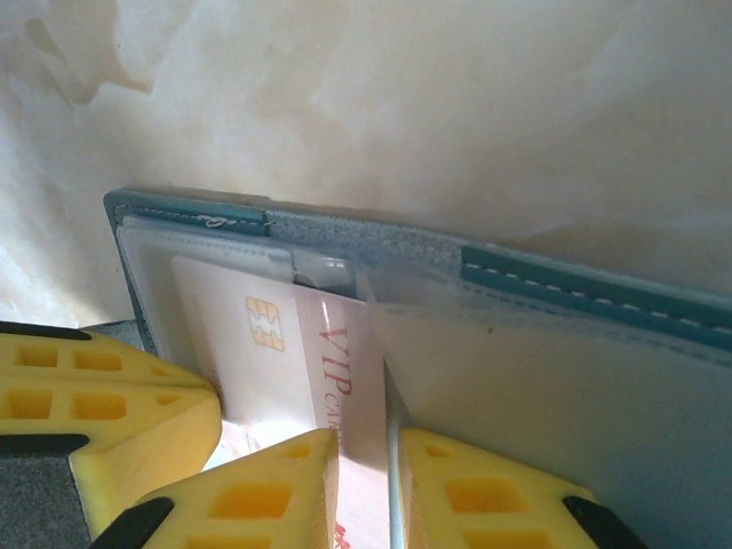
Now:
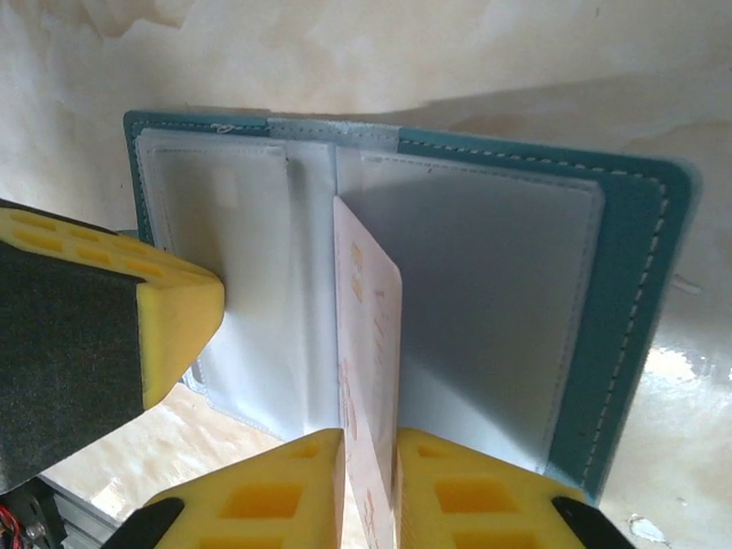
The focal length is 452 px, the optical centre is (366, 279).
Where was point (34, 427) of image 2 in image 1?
out of view
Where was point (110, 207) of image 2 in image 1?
[107, 290]
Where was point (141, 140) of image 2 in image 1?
[123, 231]
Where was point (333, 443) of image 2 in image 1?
on the gripper
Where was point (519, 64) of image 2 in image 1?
[650, 148]
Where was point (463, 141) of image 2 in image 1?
[552, 264]
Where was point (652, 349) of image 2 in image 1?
out of view
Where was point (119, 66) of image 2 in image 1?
[93, 138]
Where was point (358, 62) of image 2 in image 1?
[383, 139]
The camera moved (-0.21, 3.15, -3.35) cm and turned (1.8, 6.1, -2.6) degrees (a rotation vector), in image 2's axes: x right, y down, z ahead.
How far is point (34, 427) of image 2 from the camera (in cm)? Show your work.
Same point in image 1: out of view, so can't triangulate
Depth ≈ 10.0 cm
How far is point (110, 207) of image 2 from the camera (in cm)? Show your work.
Same point in image 1: (107, 290)
Lens distortion: small
With the camera's turn undone = (107, 290) rotated by (-1.8, -6.1, 2.6) degrees = (38, 292)
Shift in y = 292 - 207 = 85 px
Pixels from centre = 292 - 279 = 13 px
Depth = (focal length * move down - pixels from centre * move ahead) / shift = (452 * 3.15 - 13 * (-3.35)) / 85 = (1423.8 - (-43.55)) / 85 = 1467.35 / 85 = 17.3 cm
